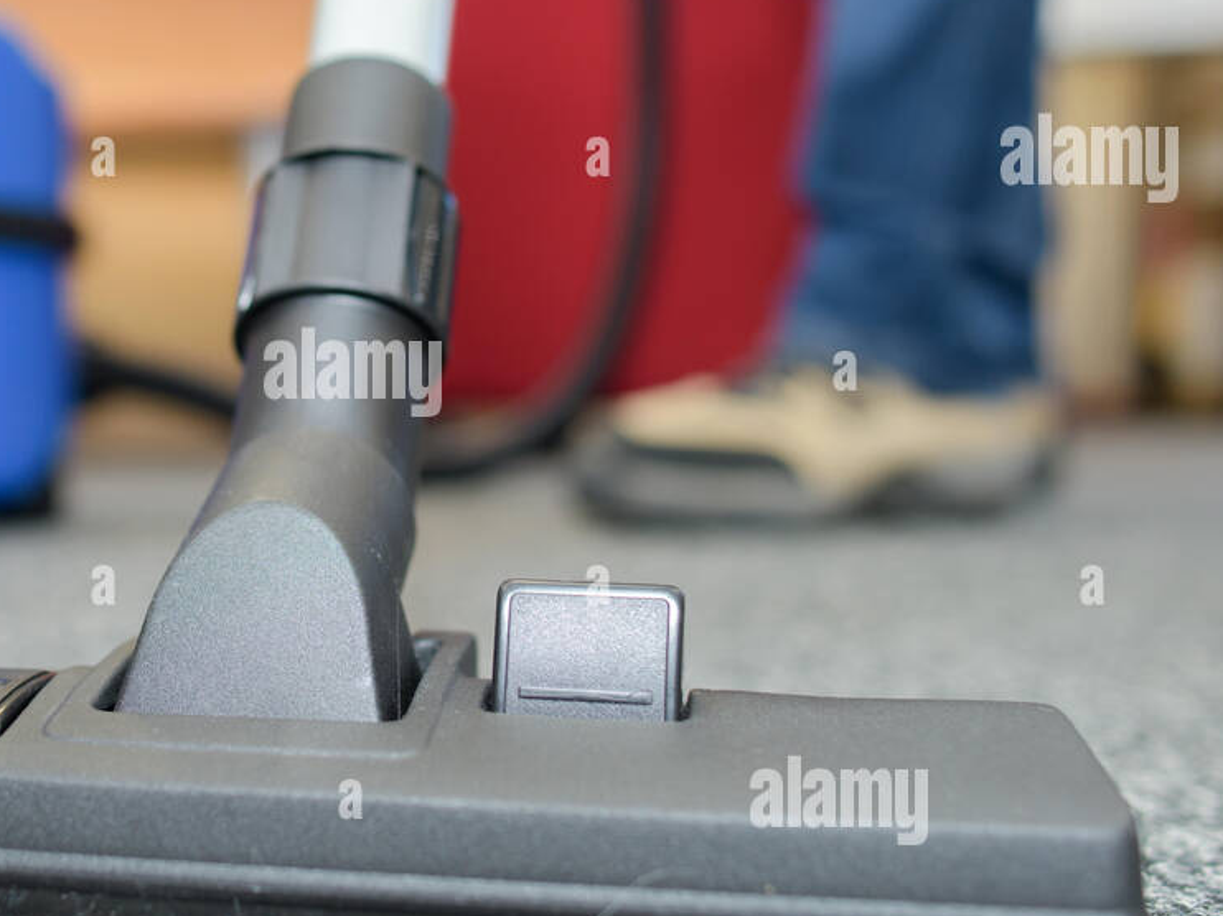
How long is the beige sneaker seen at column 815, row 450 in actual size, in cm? Estimated 26.1cm.
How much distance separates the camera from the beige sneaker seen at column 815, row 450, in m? Roughly 1.090m from the viewpoint.
